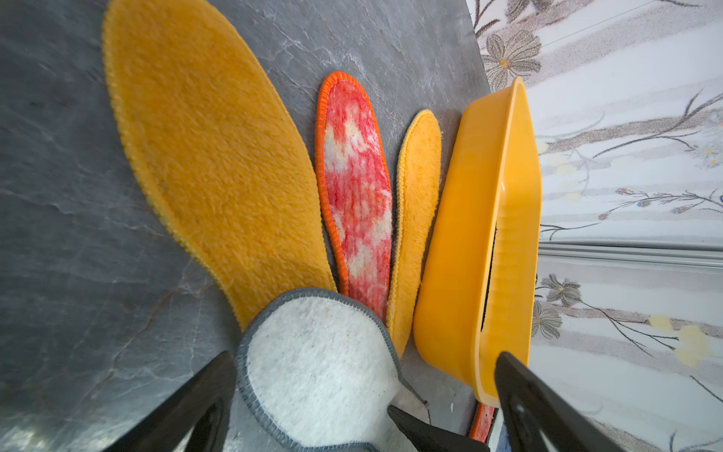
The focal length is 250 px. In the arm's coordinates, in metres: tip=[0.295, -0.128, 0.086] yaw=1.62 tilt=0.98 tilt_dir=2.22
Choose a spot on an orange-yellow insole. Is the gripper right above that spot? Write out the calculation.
Orange-yellow insole: at (214, 146)
Going straight down, the gripper lands at: (284, 328)
Error right in the image ~ -0.031 m
Error up in the image ~ 0.084 m
Image right, in the arm's axes = (cos(yaw), sin(yaw)) = (cos(1.62), sin(1.62)) = (-0.049, 0.999)
Image up, in the arm's axes = (-sin(yaw), cos(yaw)) = (-0.999, -0.049)
Move = error right * image right + error up * image up = -0.031 * (-0.049, 0.999) + 0.084 * (-0.999, -0.049) = (-0.082, -0.035) m
New position = tip + move = (0.295, -0.128) + (-0.082, -0.035) = (0.213, -0.163) m
Length of the move = sqrt((-0.082)**2 + (-0.035)**2) = 0.089 m
Lined up (within 0.02 m)? 0.089 >= 0.02, so no
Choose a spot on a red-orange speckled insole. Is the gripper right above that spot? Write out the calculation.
Red-orange speckled insole: at (355, 167)
Going straight down, the gripper lands at: (284, 328)
Error right in the image ~ 0.061 m
Error up in the image ~ 0.090 m
Image right, in the arm's axes = (cos(yaw), sin(yaw)) = (cos(1.62), sin(1.62)) = (-0.049, 0.999)
Image up, in the arm's axes = (-sin(yaw), cos(yaw)) = (-0.999, -0.049)
Move = error right * image right + error up * image up = 0.061 * (-0.049, 0.999) + 0.090 * (-0.999, -0.049) = (-0.093, 0.057) m
New position = tip + move = (0.295, -0.128) + (-0.093, 0.057) = (0.202, -0.071) m
Length of the move = sqrt((-0.093)**2 + 0.057**2) = 0.109 m
Lined up (within 0.02 m)? 0.109 >= 0.02, so no
